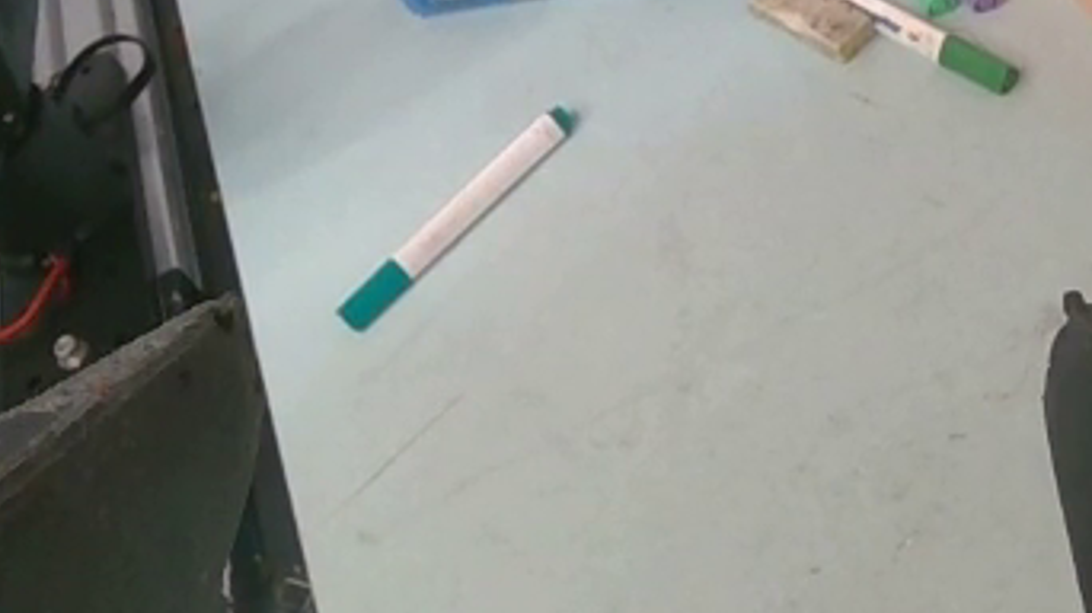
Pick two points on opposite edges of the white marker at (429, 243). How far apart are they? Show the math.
Actual size ~ 12.1 cm
Edge pixels: (349, 320), (567, 113)
Apparent size = sqrt((567 - 349)**2 + (320 - 113)**2) = 301 px
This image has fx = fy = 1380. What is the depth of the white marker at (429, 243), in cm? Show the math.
Depth = focal length * actual size / apparent size = 1380 * 12.1 / 301 = 55.5 cm
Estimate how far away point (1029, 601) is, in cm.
40.5
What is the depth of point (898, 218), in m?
0.501
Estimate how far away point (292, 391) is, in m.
0.536
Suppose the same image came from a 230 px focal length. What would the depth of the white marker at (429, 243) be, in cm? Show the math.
Depth = focal length * actual size / apparent size = 230 * 12.1 / 301 = 9.2 cm
